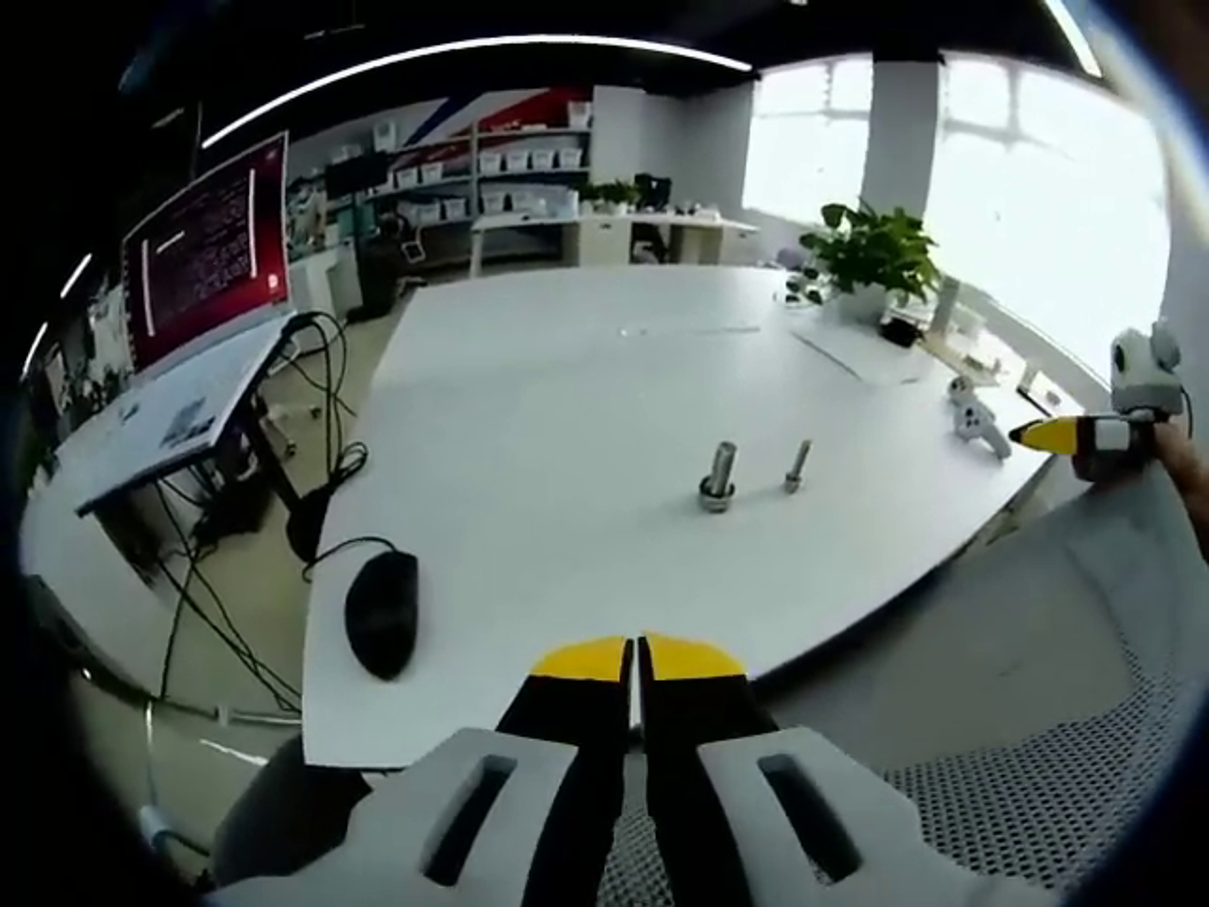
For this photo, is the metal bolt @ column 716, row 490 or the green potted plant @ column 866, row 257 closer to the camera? the metal bolt
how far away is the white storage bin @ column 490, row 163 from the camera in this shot 381.8 cm
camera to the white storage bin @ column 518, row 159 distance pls 388.5 cm
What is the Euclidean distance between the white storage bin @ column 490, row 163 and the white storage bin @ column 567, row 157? 99.4 cm
